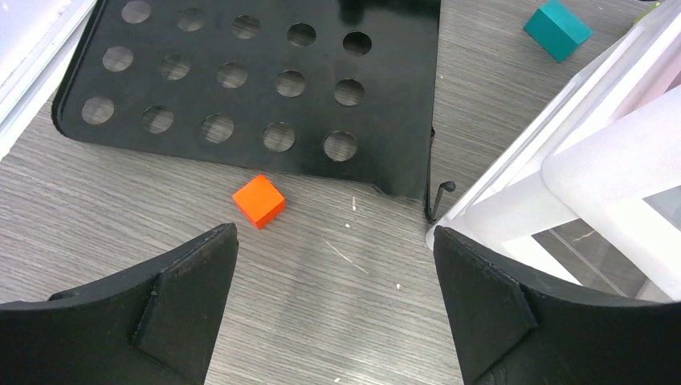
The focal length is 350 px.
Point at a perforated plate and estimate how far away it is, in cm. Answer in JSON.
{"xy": [178, 88], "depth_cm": 26.5}
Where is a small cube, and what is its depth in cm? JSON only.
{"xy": [258, 198], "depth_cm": 22.9}
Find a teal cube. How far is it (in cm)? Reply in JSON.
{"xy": [554, 27], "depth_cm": 31.0}
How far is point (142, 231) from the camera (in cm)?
23.5
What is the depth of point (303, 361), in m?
0.220
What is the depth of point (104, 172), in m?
0.244
